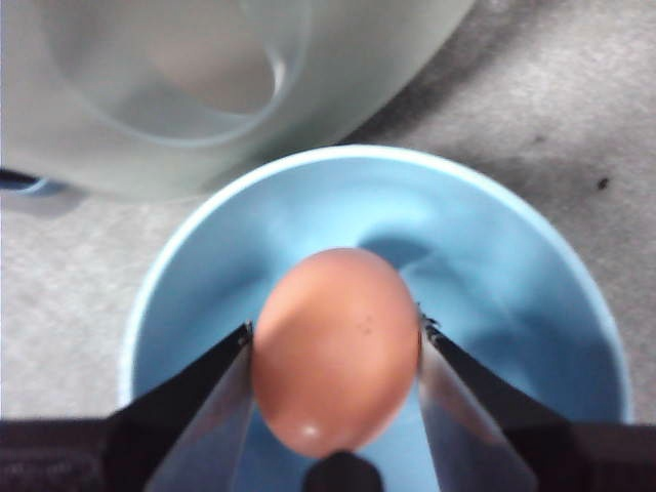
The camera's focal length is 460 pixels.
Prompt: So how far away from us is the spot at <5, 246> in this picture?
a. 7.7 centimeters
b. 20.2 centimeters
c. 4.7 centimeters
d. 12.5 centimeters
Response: b.

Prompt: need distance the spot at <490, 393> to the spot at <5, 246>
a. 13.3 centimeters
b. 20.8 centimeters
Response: b.

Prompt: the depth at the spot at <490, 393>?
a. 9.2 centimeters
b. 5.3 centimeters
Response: a.

